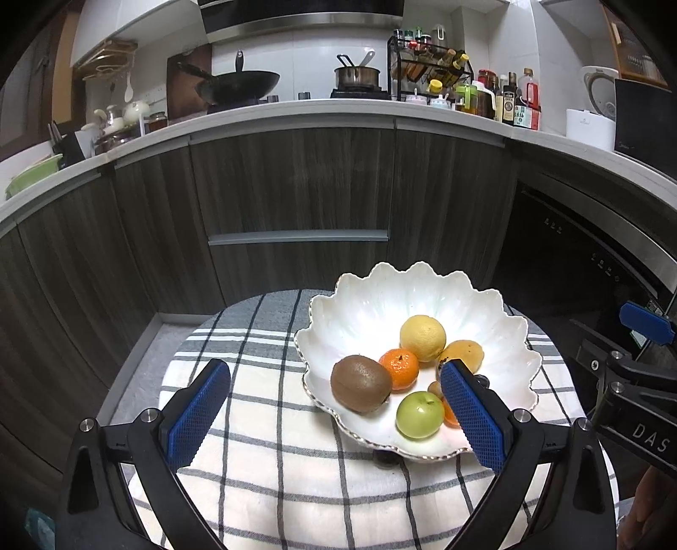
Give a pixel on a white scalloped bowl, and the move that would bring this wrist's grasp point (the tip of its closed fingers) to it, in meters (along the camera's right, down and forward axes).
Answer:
[368,309], offset (0.047, -0.004, 0.232)

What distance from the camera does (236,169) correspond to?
65.8cm

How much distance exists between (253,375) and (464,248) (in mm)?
773

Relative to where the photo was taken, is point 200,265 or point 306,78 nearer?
point 200,265

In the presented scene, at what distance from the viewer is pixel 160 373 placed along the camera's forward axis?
0.83 metres

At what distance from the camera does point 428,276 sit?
1.226 feet

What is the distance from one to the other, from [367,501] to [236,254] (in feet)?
2.61

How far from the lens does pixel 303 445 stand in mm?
231

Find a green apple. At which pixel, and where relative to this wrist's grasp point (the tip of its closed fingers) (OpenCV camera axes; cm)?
(420, 415), offset (7.9, 8.3, 8.1)

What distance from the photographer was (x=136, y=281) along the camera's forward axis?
33.02 inches

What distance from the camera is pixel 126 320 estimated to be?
77.4 centimetres

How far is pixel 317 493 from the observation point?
0.616 feet

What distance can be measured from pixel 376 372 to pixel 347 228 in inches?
23.52

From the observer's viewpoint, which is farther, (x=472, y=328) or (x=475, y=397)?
(x=472, y=328)

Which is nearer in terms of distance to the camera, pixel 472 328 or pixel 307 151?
pixel 472 328

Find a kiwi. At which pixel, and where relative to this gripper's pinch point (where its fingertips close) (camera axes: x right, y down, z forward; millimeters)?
[361, 383], offset (24, 55, 102)

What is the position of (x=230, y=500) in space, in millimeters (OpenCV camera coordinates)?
(-100, 204, 172)

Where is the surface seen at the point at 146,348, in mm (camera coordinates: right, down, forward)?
(-828, 267, 895)

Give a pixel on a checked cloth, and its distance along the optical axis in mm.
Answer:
(262,423), 250 mm

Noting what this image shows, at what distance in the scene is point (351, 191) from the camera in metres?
0.71

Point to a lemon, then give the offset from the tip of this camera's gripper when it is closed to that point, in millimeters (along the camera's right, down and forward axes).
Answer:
(422,337), offset (99, 22, 149)

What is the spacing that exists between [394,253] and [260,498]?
75.7 centimetres
